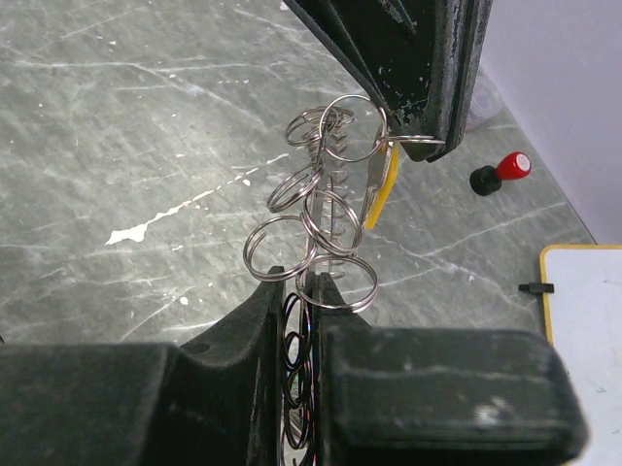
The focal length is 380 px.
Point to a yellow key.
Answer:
(384, 194)

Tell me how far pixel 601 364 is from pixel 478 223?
0.752 ft

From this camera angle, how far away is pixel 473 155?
22.33 inches

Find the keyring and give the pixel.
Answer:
(326, 208)

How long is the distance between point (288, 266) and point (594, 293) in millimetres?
410

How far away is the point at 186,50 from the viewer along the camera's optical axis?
1.432 ft

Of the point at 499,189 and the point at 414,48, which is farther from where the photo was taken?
the point at 499,189

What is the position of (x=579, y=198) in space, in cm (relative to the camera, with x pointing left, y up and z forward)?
(-43.7, 5.3, 63.2)

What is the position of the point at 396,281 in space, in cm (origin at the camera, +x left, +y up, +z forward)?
(-9.4, -6.1, 46.2)

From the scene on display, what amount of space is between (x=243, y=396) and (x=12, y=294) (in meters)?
0.36

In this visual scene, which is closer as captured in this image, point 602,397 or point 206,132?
point 206,132

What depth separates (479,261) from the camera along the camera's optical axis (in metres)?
0.52

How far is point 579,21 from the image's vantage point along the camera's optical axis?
51.8 centimetres

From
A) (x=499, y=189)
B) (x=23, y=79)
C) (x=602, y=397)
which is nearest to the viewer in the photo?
(x=23, y=79)

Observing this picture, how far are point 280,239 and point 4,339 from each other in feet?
0.84

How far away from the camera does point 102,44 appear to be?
403mm

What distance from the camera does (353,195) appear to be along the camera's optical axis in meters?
0.47

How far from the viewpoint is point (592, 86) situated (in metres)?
0.54

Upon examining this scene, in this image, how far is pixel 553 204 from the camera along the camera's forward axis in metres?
0.61
